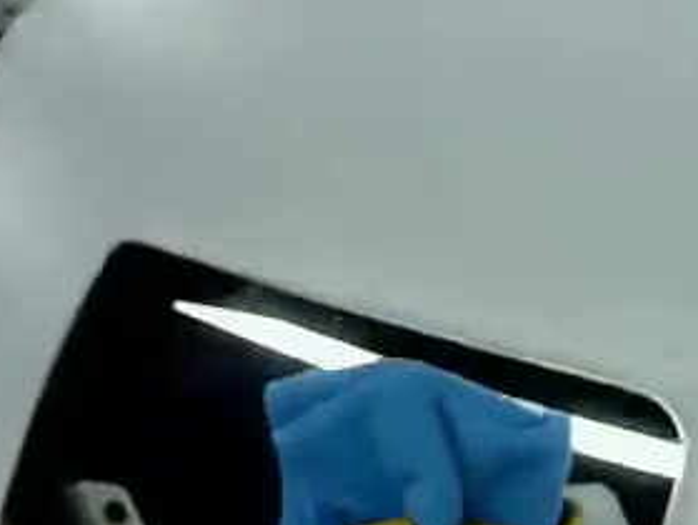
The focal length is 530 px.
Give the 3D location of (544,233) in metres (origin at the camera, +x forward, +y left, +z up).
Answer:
(0.157, -0.061, 0.009)

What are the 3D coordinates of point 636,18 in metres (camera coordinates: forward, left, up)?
(0.188, -0.122, 0.109)

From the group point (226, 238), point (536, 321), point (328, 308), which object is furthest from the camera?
point (226, 238)

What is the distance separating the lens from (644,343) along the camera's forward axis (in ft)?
0.425

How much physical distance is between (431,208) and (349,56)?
9.9 cm

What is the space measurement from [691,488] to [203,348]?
0.157 meters

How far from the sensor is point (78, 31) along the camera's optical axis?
0.397 m

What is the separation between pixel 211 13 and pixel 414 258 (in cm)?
23.5

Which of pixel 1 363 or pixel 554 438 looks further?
pixel 1 363

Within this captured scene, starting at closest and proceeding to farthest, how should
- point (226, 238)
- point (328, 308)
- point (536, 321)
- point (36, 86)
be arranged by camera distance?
1. point (536, 321)
2. point (328, 308)
3. point (226, 238)
4. point (36, 86)

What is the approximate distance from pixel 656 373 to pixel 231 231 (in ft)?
0.518

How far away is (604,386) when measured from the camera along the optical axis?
0.405 feet

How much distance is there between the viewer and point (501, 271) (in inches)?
6.16

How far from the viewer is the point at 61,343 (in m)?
0.214

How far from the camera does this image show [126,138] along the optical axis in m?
0.267

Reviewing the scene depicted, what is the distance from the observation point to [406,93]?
0.206 meters

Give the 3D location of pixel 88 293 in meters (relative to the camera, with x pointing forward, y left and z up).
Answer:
(0.213, 0.115, -0.012)

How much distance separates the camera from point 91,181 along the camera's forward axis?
262 mm

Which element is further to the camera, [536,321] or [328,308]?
[328,308]

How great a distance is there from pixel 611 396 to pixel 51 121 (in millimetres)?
372

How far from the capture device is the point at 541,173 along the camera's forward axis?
0.550ft

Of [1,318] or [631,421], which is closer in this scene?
[631,421]
